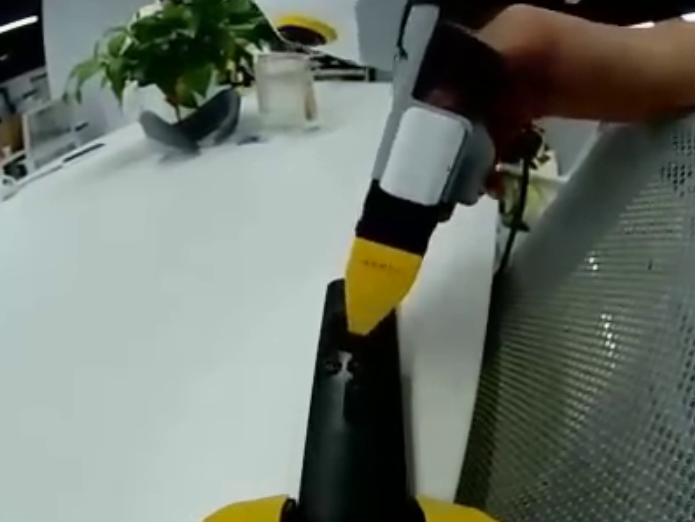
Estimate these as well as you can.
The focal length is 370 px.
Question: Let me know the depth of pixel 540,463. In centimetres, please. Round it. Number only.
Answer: 12

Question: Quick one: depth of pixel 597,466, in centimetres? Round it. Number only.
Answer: 9

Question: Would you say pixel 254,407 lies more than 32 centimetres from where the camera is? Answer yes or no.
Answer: No

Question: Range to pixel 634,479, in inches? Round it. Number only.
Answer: 3

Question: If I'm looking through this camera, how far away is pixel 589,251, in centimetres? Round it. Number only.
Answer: 15

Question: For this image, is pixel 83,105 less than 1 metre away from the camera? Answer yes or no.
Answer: No

